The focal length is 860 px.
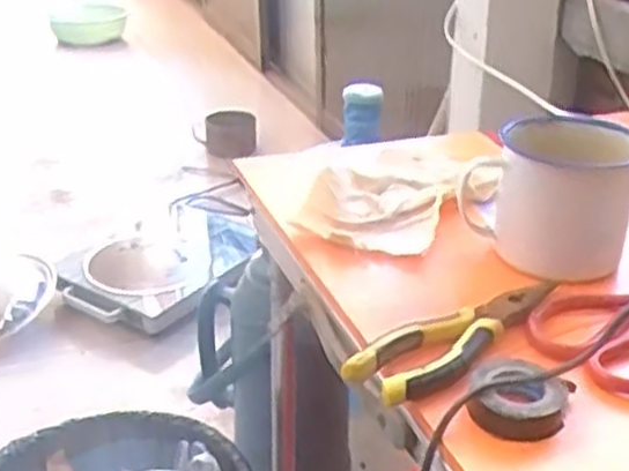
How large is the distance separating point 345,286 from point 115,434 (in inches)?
16.73

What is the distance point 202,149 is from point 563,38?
1170mm

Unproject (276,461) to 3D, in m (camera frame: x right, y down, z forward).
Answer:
(-0.041, 0.248, 0.945)

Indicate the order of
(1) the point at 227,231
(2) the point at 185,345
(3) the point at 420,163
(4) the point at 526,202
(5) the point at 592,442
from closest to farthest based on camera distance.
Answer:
(5) the point at 592,442, (4) the point at 526,202, (3) the point at 420,163, (2) the point at 185,345, (1) the point at 227,231

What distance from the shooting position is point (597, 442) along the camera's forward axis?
0.47 meters

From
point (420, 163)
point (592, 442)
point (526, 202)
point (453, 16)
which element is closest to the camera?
point (592, 442)

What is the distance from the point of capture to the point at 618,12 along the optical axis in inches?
41.77

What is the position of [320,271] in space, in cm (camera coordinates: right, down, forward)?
(0.5, 2.7, 64.0)

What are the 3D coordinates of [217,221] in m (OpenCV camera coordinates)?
(-0.206, -0.031, 1.834)

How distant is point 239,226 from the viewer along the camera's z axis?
1813 mm

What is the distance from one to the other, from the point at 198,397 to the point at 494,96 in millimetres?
555

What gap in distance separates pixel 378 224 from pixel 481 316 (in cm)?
15.9

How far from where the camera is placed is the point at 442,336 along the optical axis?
1.780 feet

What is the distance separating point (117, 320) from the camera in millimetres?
1459

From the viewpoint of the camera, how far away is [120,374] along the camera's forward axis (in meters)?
1.50

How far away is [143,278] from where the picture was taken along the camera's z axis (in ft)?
5.39

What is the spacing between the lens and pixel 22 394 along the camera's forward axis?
1491mm

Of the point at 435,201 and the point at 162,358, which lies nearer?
the point at 435,201

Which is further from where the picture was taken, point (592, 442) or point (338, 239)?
point (338, 239)

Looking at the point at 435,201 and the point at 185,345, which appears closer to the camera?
the point at 435,201

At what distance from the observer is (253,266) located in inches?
40.21

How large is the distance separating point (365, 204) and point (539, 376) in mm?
271

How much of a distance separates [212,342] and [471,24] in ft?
1.72
